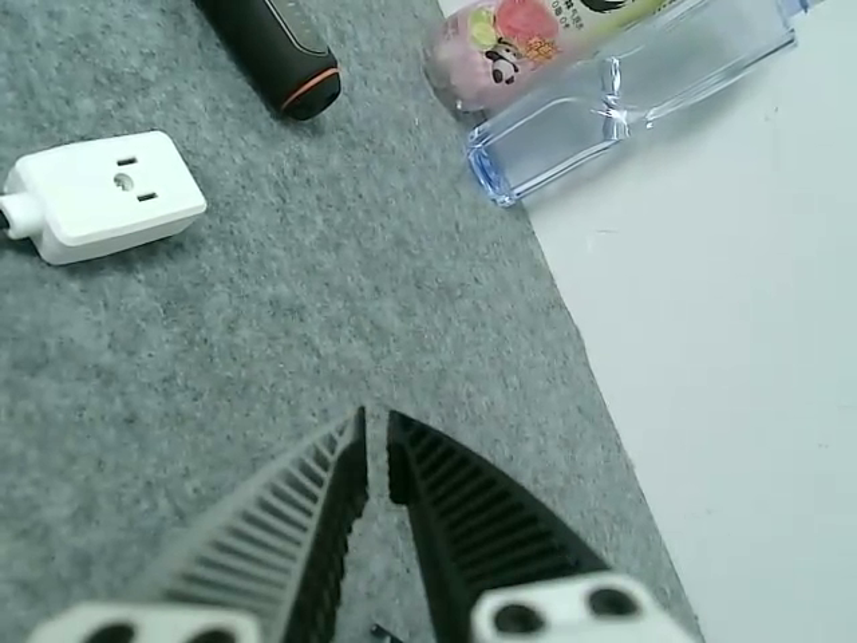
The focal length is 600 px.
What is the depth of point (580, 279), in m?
0.475
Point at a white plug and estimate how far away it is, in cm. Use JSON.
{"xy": [90, 200], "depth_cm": 17.5}
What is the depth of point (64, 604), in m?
0.151
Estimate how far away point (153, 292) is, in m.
0.202
